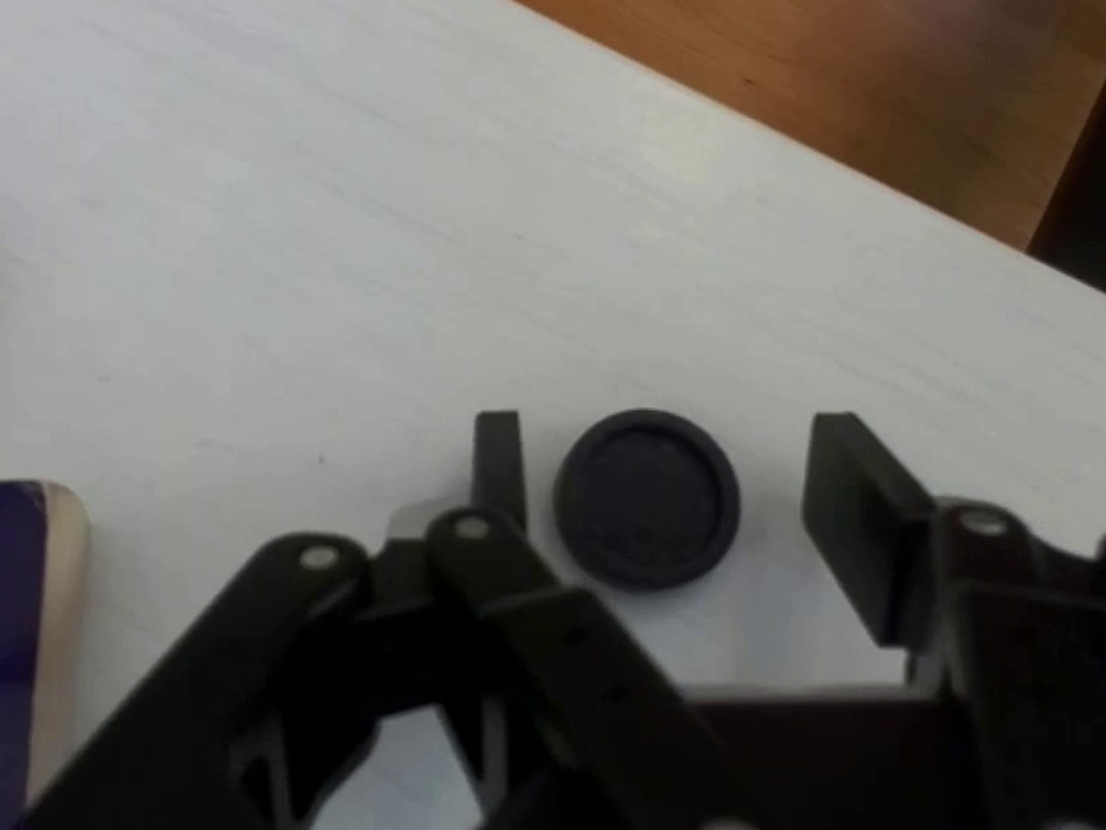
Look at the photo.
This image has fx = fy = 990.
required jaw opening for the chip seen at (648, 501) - 32 millimeters
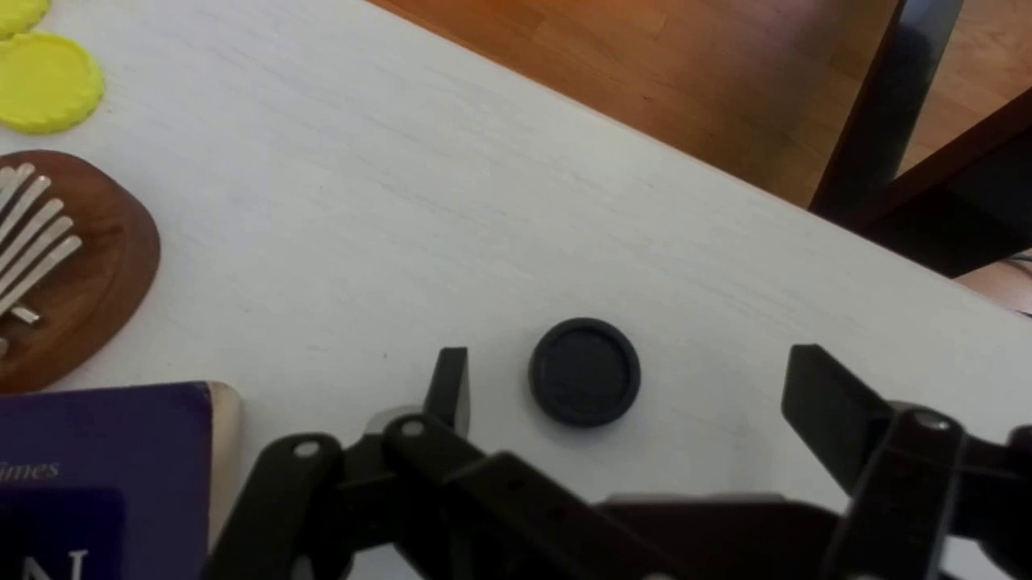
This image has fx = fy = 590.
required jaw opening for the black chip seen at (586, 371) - 32 millimeters
